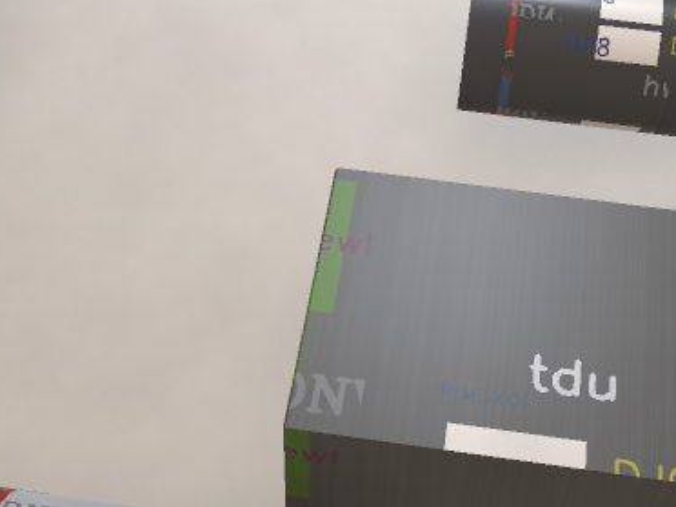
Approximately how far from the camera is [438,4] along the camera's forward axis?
1.837 feet

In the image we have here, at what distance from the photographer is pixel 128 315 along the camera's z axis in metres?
0.494

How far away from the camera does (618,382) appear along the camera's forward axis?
0.396 m

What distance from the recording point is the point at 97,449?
0.469 m

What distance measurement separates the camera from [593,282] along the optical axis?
418 millimetres

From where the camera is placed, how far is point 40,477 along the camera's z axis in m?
0.465
